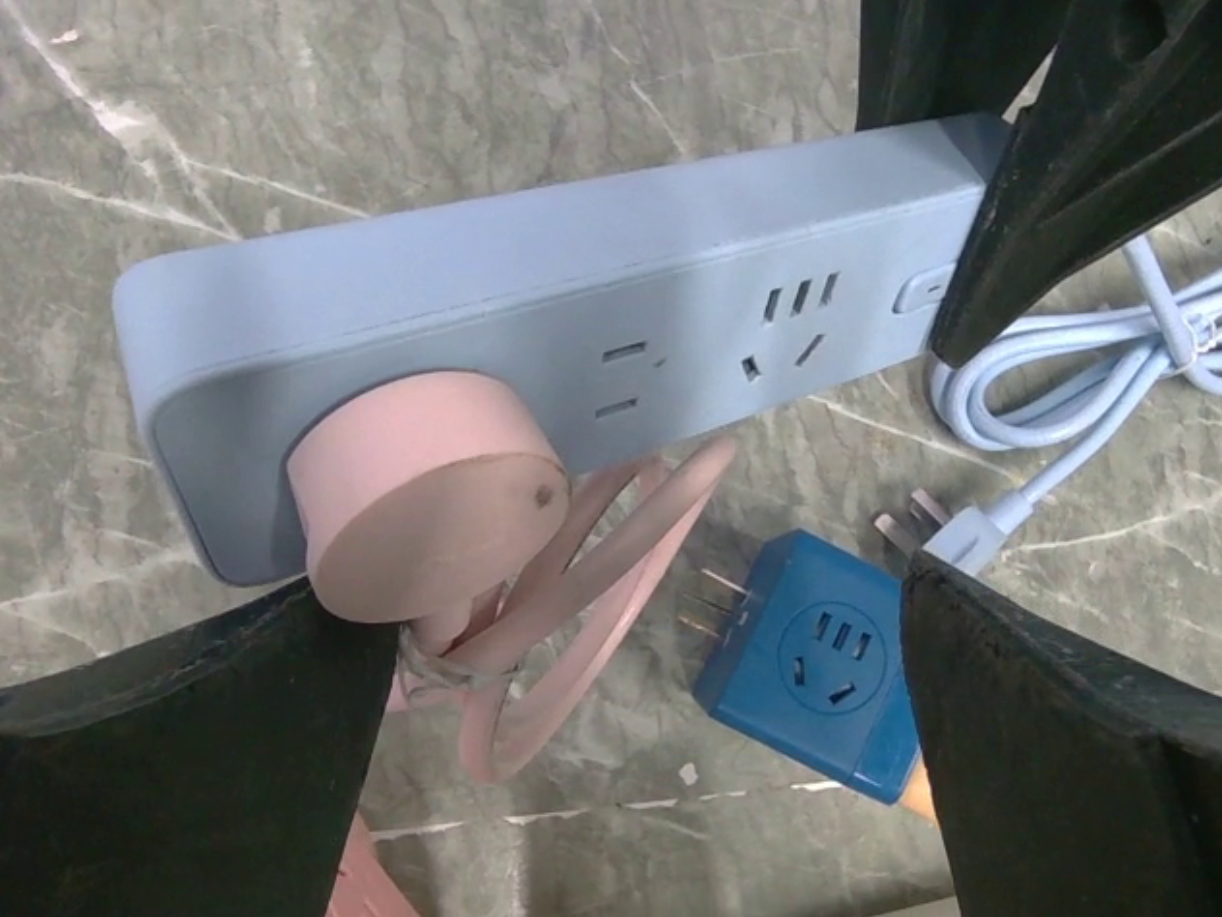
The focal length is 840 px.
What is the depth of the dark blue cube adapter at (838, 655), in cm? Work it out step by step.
Actual span ≈ 5.8 cm
Edges: (789, 755), (881, 571)
Span in pixels = sqrt((881 - 789)^2 + (755 - 571)^2) = 206 px
Depth = focal length * actual span / span in pixels = 840 * 5.8 / 206 = 23.7 cm
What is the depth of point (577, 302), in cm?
11.5
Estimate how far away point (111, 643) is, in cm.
25.1
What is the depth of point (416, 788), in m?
0.266
